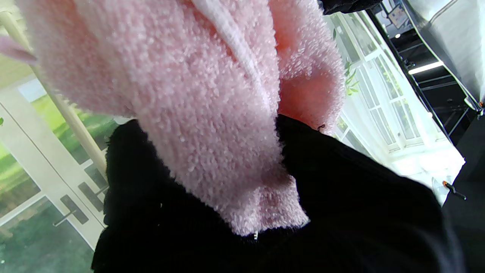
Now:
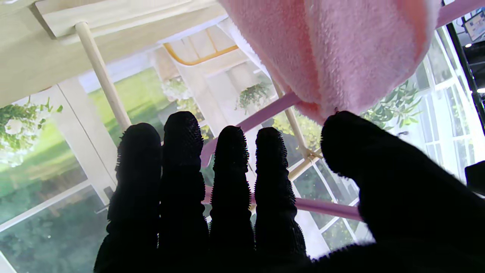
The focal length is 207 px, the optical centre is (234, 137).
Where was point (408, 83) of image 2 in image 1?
[343, 58]
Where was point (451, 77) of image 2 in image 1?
[377, 49]
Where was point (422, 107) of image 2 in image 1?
[358, 77]
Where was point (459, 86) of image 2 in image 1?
[385, 56]
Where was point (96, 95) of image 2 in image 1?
[39, 103]
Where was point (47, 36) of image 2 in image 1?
out of view
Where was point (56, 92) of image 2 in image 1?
out of view
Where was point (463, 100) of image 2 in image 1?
[391, 67]
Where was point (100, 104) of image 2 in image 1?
[45, 112]
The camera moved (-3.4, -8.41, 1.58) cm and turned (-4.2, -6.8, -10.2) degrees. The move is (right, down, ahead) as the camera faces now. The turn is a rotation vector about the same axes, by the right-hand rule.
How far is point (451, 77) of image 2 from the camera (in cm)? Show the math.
Same point in image 1: (377, 49)
Lens distortion: too large to triangulate
Depth ≈ 68.5 cm
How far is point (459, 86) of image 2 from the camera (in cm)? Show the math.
Same point in image 1: (385, 56)
Lens distortion: too large to triangulate
Depth ≈ 69.3 cm
